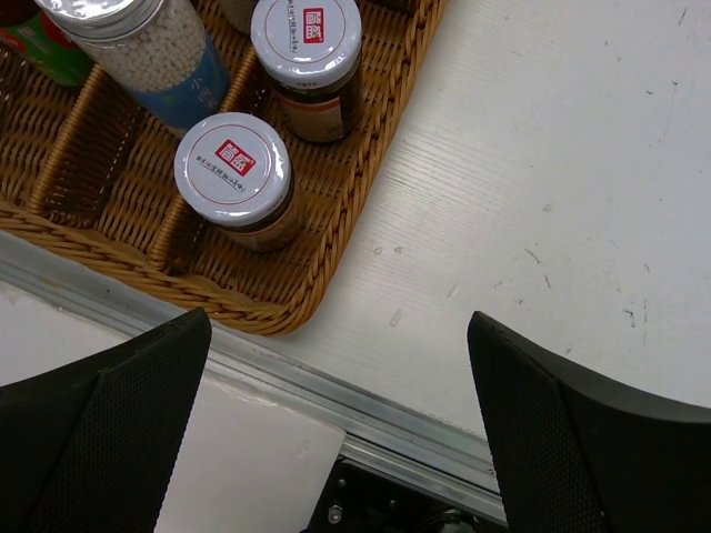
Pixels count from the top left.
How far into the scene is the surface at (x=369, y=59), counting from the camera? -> Approx. 33.6 cm
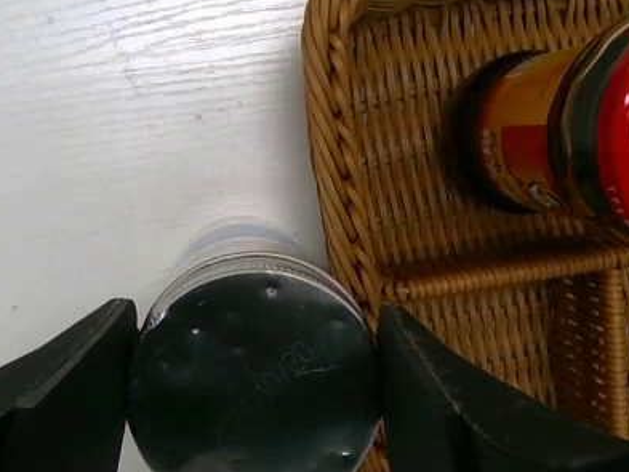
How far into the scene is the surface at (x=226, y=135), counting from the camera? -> Approx. 27.3 cm
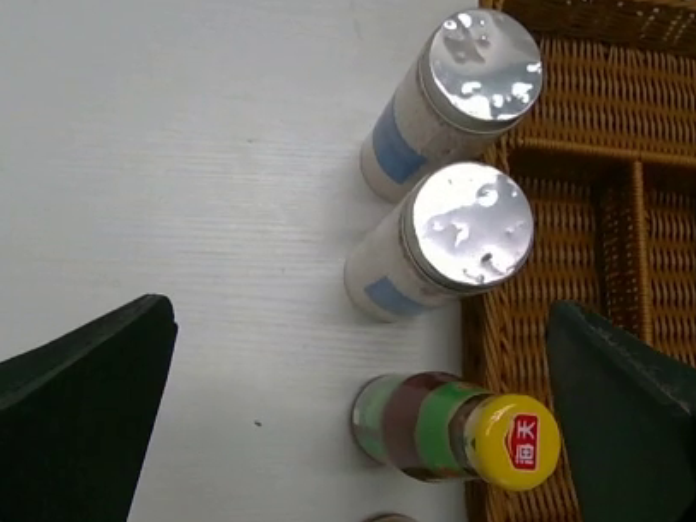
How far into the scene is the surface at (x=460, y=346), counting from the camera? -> Approx. 43.4 cm
